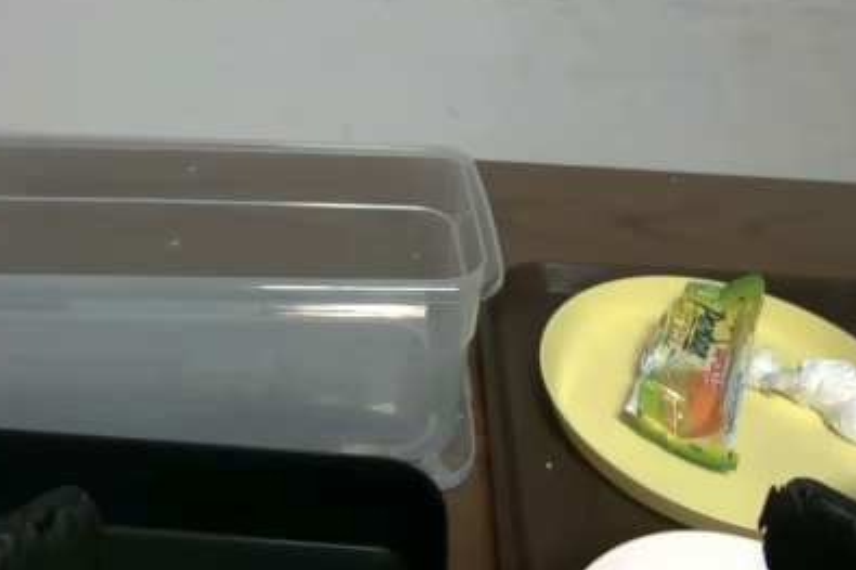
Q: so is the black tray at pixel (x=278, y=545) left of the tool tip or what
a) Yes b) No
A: a
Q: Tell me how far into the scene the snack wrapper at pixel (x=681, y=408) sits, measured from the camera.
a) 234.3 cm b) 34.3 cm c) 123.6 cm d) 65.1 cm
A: b
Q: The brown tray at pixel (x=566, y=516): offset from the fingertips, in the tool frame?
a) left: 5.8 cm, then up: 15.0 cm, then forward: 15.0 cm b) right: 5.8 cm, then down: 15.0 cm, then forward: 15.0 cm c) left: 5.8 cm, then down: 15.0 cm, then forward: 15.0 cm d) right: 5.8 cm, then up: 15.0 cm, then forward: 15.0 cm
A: b
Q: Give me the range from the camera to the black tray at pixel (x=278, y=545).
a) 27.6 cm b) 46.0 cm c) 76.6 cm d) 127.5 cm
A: a
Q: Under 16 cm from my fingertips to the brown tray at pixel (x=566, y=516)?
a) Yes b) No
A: b
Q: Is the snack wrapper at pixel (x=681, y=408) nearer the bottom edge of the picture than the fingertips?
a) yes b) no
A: b
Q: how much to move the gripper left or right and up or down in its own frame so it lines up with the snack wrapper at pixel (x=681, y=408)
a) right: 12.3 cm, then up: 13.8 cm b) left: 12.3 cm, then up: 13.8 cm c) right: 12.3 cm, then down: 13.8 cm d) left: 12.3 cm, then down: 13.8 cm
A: c
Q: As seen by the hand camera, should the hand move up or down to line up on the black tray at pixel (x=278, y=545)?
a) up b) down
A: b
